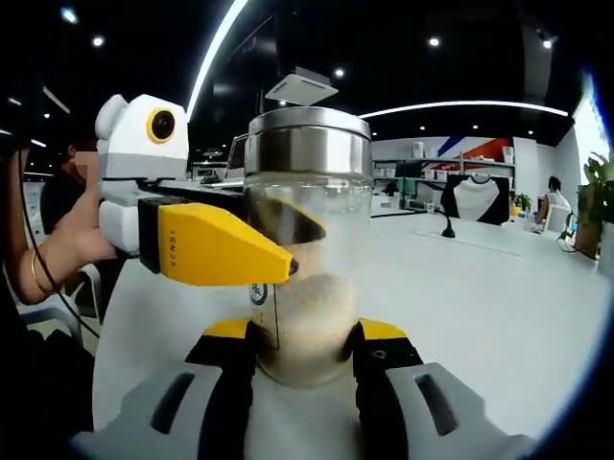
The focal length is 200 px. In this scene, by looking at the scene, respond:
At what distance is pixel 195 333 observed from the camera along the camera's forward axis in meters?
0.115

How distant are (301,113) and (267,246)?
0.045 m

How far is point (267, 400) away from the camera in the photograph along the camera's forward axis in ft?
0.234

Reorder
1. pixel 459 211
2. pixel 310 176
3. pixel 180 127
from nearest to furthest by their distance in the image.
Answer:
pixel 310 176
pixel 180 127
pixel 459 211

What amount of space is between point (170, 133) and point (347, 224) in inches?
5.52

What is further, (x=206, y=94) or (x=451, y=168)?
(x=451, y=168)

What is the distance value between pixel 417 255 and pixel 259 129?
1.004ft

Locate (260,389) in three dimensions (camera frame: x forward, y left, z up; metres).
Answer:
(0.078, 0.022, -0.082)

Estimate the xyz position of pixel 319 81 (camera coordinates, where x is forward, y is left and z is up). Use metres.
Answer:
(2.515, -0.246, 2.273)

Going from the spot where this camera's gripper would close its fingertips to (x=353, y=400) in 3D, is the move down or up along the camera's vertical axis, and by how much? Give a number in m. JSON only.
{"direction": "down", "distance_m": 0.029}

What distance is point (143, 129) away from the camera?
91 millimetres

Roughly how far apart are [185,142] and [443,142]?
5719 millimetres

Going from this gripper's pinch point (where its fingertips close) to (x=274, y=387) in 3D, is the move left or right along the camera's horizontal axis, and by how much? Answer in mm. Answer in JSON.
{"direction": "left", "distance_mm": 26}

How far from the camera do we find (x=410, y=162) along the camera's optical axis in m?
3.294

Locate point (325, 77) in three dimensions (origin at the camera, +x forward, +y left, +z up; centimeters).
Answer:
(258.9, -35.1, 246.4)

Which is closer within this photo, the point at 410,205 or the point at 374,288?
the point at 374,288

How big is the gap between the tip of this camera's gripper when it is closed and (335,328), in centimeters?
5.1

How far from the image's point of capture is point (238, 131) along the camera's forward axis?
4937 millimetres

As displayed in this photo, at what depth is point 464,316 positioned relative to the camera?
0.398 feet

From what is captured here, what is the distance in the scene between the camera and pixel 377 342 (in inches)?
2.89

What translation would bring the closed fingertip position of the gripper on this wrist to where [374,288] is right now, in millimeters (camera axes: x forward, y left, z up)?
(62, -60, -5)

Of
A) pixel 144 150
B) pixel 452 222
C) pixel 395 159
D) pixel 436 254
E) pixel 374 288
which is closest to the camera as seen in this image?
pixel 144 150

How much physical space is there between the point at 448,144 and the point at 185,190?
5.705 metres

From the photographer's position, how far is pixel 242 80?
2.191 ft

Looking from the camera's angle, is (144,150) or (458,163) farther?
(458,163)

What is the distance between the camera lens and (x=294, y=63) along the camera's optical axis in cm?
236.9

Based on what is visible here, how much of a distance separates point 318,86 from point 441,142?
3.601 meters
